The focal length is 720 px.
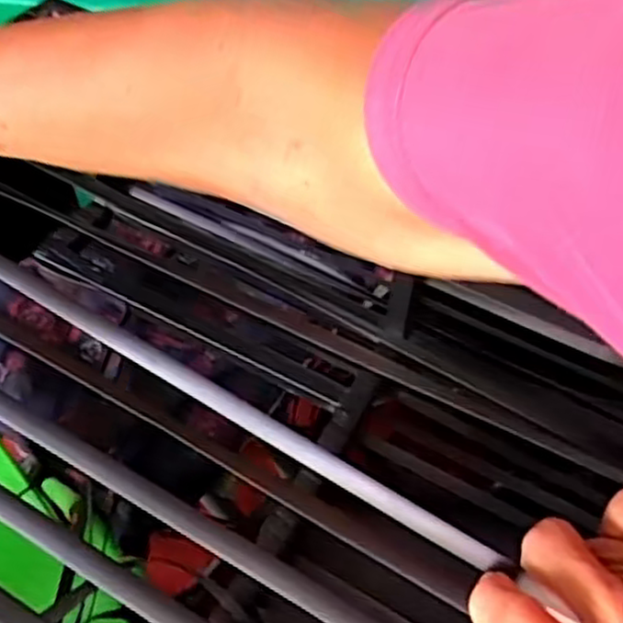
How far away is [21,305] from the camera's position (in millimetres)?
706

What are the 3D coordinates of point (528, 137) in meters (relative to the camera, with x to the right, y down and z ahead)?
(0.055, -0.044, 0.174)

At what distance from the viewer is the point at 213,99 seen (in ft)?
0.81

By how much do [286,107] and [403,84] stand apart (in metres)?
0.05

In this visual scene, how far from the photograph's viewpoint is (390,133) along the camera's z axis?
0.654 feet

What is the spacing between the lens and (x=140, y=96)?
255 millimetres

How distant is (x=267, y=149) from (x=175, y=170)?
0.05m

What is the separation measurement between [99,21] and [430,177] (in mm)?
146

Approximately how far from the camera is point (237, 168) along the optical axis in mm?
269

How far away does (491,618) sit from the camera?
212mm

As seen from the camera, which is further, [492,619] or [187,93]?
[187,93]

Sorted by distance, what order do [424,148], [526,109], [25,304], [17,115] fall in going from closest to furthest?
[526,109] → [424,148] → [17,115] → [25,304]

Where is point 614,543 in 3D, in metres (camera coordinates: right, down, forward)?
(0.096, 0.073, 0.229)

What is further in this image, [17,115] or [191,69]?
[17,115]

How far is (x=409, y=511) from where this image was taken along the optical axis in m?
0.25

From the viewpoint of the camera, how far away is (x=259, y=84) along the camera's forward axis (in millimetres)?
237

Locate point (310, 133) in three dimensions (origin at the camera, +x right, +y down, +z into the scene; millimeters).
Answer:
(0, -59, 235)

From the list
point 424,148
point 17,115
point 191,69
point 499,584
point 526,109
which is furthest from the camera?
point 17,115

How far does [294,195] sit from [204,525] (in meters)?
0.12

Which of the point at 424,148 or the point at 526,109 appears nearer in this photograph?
the point at 526,109

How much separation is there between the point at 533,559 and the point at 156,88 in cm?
20.0

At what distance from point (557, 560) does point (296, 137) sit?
6.21 inches

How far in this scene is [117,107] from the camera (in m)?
0.26
